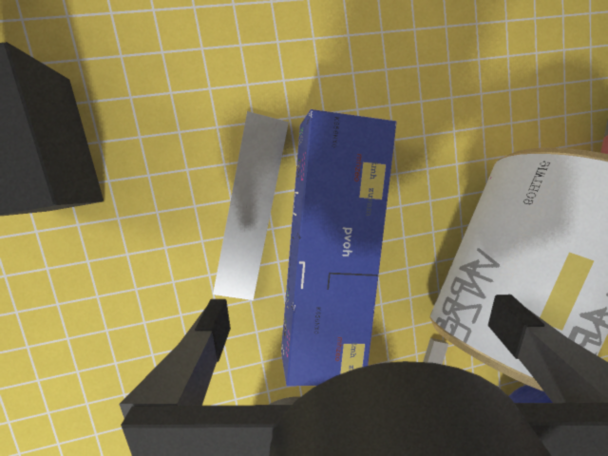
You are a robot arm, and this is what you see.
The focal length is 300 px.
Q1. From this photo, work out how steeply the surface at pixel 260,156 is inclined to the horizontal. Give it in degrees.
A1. around 0°

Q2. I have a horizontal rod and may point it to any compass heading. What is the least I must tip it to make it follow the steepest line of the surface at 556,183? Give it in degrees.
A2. around 53°

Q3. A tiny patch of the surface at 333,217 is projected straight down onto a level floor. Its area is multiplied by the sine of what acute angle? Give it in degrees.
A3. around 90°

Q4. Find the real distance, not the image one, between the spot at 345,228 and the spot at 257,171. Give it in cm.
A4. around 6.1 centimetres

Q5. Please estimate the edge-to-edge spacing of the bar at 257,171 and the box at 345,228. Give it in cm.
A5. around 0.7 centimetres

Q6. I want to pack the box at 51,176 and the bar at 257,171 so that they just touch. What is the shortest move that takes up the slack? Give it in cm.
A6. around 6.5 centimetres

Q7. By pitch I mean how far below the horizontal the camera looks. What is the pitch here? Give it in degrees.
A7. around 78°

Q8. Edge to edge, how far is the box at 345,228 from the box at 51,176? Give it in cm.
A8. around 10.3 centimetres

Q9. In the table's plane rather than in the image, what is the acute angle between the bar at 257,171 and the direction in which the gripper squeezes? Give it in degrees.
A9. around 77°

